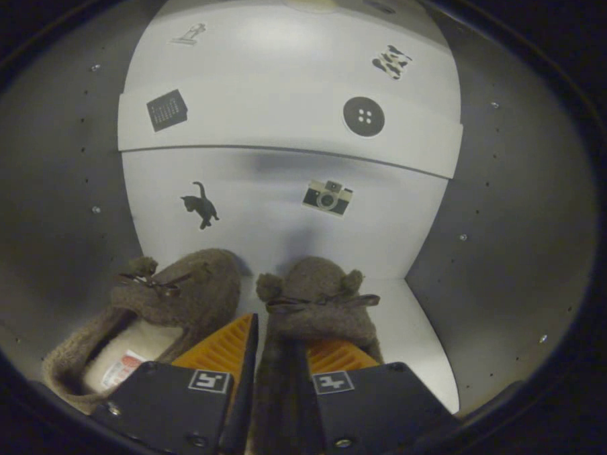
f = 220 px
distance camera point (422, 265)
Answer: 22.2cm.
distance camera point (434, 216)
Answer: 20.7cm.
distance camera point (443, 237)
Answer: 19.2cm.
